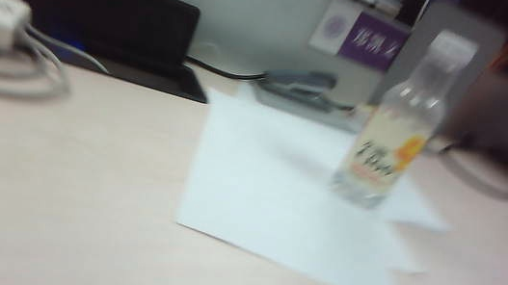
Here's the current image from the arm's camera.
What does the bottle at (395, 134) measure across in cm?

6.0 cm, roughly.

Please estimate the real-world length of the bottle at (395, 134), taking its longest visible dimension. I need it in cm.

I'd guess 20.0 cm.

